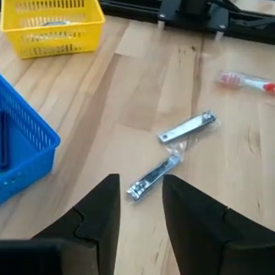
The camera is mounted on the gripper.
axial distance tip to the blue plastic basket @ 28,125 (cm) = 20
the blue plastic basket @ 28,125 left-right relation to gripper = left
